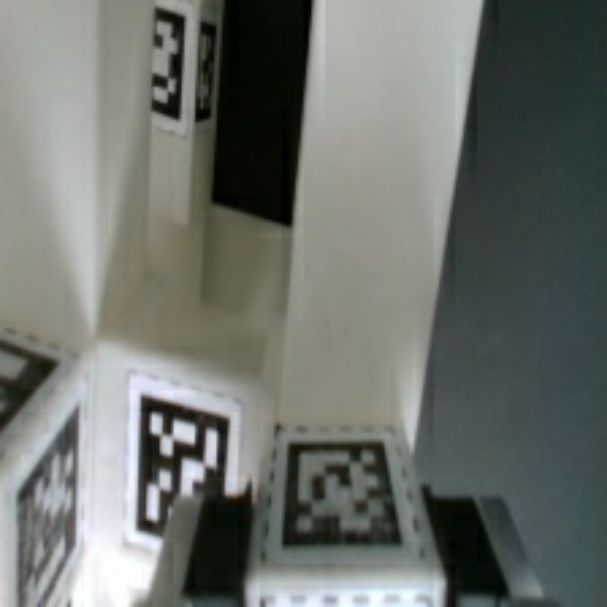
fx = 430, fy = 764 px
Compare point (491, 456) with point (573, 47): which one is closer to the camera?
a) point (491, 456)
b) point (573, 47)
-> b
So how far away from us is point (521, 375) in this picture?
a) 8.1 cm
b) 19.5 cm
c) 12.5 cm
-> b
If you measured straight from point (199, 188) to point (453, 33) with a ruler, what would you get?
a) 10.1 cm
b) 14.3 cm
-> a
How much extra depth does point (543, 296) have over point (453, 33)?
a) 11.0 cm
b) 6.1 cm
-> a
What is the distance between the camera and point (199, 188)?
a) 15.5 cm
b) 32.5 cm
c) 68.4 cm
d) 143.8 cm
-> a
Along the viewing direction, how far away is point (573, 60)?
a) 4.7 cm
b) 7.2 cm
c) 17.2 cm
d) 11.1 cm
-> c
Distance, point (573, 47) to point (573, 60) in centimetres?
-> 0.3 cm
